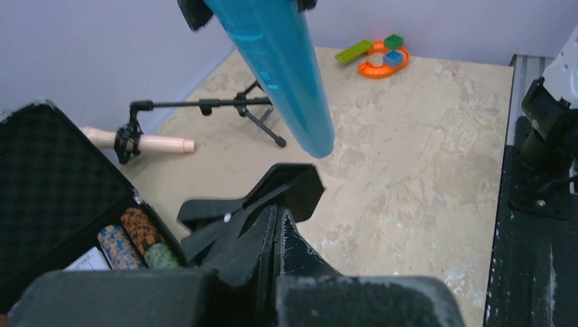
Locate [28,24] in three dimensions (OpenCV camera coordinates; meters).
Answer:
(-0.439, -0.235, 0.481)

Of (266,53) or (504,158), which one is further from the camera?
(504,158)

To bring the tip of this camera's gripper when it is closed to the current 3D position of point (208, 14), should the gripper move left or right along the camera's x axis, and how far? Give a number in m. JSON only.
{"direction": "left", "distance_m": 0.024}

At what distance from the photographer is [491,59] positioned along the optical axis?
654 millimetres

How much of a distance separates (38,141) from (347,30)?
693mm

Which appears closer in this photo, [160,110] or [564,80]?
[564,80]

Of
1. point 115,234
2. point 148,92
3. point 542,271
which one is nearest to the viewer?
point 542,271

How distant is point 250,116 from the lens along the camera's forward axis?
588mm

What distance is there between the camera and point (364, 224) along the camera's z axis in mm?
456

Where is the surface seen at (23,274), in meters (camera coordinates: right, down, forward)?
(-0.426, 0.170, 0.457)

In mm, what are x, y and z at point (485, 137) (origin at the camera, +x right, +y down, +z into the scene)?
(342, -50, 516)

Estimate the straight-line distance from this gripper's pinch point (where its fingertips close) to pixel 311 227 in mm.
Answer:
331

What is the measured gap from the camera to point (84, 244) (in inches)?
18.94

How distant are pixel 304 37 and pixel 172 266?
39.3 cm

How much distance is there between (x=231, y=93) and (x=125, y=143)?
0.902 feet

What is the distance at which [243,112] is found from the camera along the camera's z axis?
0.589 m

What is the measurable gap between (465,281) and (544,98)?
257 mm

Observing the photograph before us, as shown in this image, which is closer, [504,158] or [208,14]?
[208,14]

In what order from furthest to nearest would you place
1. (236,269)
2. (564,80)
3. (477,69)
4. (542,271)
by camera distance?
(477,69)
(542,271)
(564,80)
(236,269)

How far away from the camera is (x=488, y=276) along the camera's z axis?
380 millimetres

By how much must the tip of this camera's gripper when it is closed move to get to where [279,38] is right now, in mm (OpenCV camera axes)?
(2, -78, -26)

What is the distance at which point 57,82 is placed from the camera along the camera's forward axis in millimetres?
533

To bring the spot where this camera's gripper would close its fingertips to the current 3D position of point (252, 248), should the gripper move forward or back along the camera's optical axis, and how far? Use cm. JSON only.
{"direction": "back", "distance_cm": 5.6}

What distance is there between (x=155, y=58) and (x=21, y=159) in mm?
368

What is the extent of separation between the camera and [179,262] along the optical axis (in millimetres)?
432

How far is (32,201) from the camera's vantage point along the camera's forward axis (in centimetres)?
44.7

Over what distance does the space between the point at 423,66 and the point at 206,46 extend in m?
0.571
